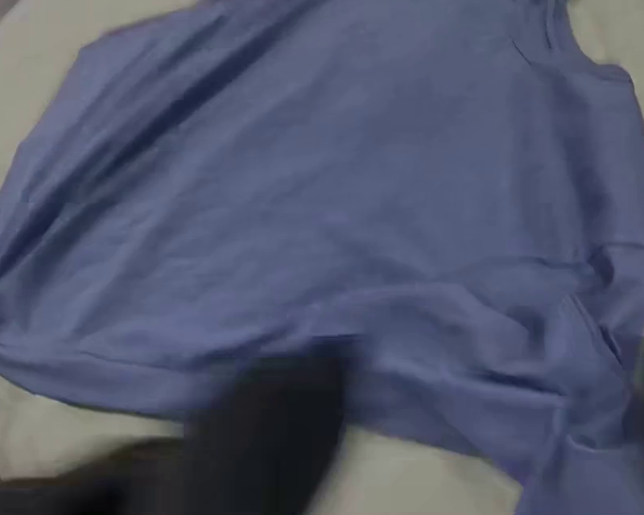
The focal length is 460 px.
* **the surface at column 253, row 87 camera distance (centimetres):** 39
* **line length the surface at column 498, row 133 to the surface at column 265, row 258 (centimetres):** 17
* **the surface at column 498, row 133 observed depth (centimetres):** 27
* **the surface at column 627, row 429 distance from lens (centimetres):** 17
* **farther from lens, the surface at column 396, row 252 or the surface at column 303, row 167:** surface at column 303, row 167
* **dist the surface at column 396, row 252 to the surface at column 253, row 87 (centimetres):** 22
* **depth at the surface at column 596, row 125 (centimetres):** 24
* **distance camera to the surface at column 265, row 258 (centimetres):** 29
